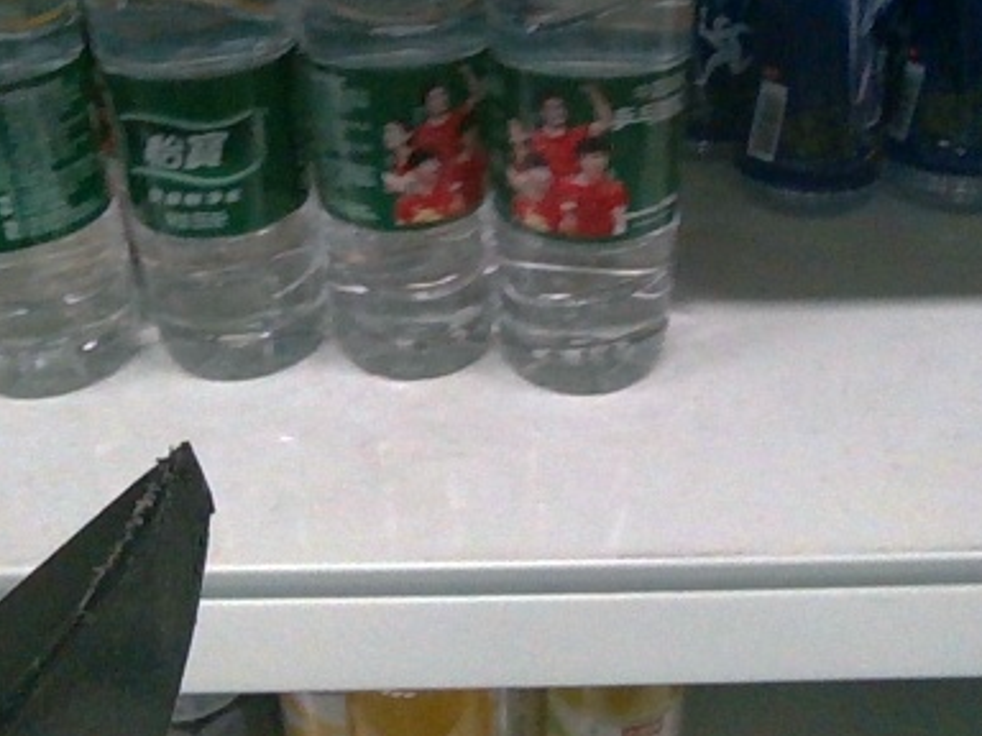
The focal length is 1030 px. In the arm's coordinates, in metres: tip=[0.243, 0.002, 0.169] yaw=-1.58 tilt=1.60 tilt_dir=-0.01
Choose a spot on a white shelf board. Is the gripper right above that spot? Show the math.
White shelf board: pixel (714, 471)
Spot straight below the gripper: below the picture
Gap right in the picture ≈ 0.047 m
Gap up in the picture ≈ 0.175 m
Picture right, in the arm's axes = (cos(yaw), sin(yaw)) = (cos(-1.58), sin(-1.58)) = (-0.009, -1.000)
Picture up, in the arm's axes = (-sin(yaw), cos(yaw)) = (1.000, -0.009)
Move = gap right × picture right + gap up × picture up = 0.047 × (-0.009, -1.000) + 0.175 × (1.000, -0.009) = (0.175, -0.049) m
Target = tip + move = (0.243, 0.002) + (0.175, -0.049) = (0.418, -0.047) m
Distance to move = √(0.175² + (-0.049)²) = 0.182 m
Lined up (within 0.02 m)? 0.182 ≥ 0.02, so no
